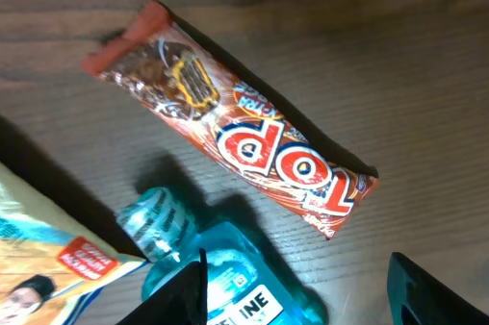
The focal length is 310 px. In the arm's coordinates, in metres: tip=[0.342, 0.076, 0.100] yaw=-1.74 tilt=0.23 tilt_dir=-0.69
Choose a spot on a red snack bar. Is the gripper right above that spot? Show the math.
Red snack bar: at (153, 61)
Spot straight below the gripper: (271, 195)
Error right in the image ≈ -0.059 m
Error up in the image ≈ 0.074 m
Image right, in the arm's axes = (cos(yaw), sin(yaw)) = (cos(-1.74), sin(-1.74)) = (-0.168, -0.986)
Image up, in the arm's axes = (-sin(yaw), cos(yaw)) = (0.986, -0.168)
Move = error right × image right + error up × image up = -0.059 × (-0.168, -0.986) + 0.074 × (0.986, -0.168) = (0.083, 0.046) m
New position = tip + move = (0.342, 0.076) + (0.083, 0.046) = (0.425, 0.122) m
Length of the move = √(0.083² + 0.046²) = 0.095 m
Lined up (within 0.02 m)? 0.095 ≥ 0.02, so no
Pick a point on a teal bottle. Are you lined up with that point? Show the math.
Teal bottle: at (263, 313)
Spot straight below the gripper: (271, 195)
Error right in the image ≈ -0.006 m
Error up in the image ≈ -0.069 m
Image right, in the arm's axes = (cos(yaw), sin(yaw)) = (cos(-1.74), sin(-1.74)) = (-0.168, -0.986)
Image up, in the arm's axes = (-sin(yaw), cos(yaw)) = (0.986, -0.168)
Move = error right × image right + error up × image up = -0.006 × (-0.168, -0.986) + (-0.069) × (0.986, -0.168) = (-0.067, 0.018) m
New position = tip + move = (0.342, 0.076) + (-0.067, 0.018) = (0.275, 0.094) m
Length of the move = √((-0.067)² + 0.018²) = 0.069 m
Lined up (within 0.02 m)? 0.069 ≥ 0.02, so no
